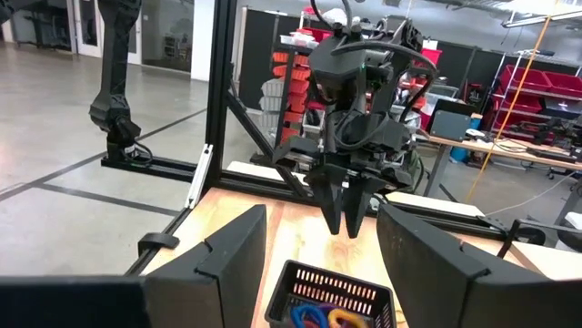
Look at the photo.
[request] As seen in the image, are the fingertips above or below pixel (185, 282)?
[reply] above
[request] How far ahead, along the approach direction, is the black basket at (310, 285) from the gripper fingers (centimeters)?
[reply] 25.2
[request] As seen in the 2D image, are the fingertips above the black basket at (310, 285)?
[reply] yes
